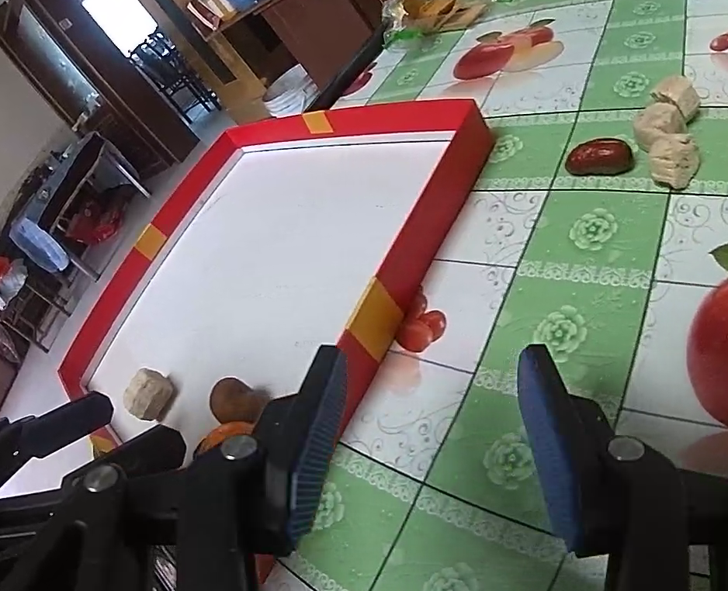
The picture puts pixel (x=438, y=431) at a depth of 173 mm.
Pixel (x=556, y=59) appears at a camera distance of 260 mm.
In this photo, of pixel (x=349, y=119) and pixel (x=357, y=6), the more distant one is pixel (x=357, y=6).
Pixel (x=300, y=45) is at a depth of 1608 mm.
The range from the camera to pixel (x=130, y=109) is 3221 mm.
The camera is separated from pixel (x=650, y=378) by 134 mm.
